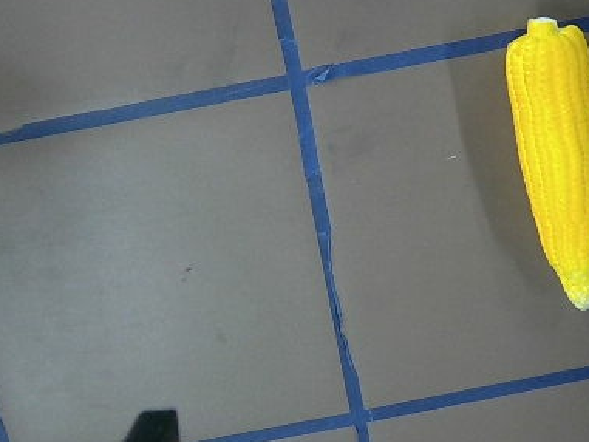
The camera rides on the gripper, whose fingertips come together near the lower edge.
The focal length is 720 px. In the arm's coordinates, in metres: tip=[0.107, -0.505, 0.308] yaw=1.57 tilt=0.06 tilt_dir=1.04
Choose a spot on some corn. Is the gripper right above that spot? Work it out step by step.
Corn: pixel (548, 62)
Spot straight below the gripper: (338, 188)
Offset right in the picture ≈ 0.122 m
Offset up in the picture ≈ 0.079 m
Picture right, in the arm's axes = (cos(yaw), sin(yaw)) = (cos(1.57), sin(1.57)) = (0.001, 1.000)
Picture up, in the arm's axes = (-sin(yaw), cos(yaw)) = (-1.000, 0.001)
Move = offset right × picture right + offset up × picture up = 0.122 × (0.001, 1.000) + 0.079 × (-1.000, 0.001) = (-0.079, 0.122) m
Goal = tip + move = (0.107, -0.505) + (-0.079, 0.122) = (0.028, -0.383) m
Length of the move = √((-0.079)² + 0.122²) = 0.145 m
Lined up (within 0.02 m)? 0.145 ≥ 0.02, so no
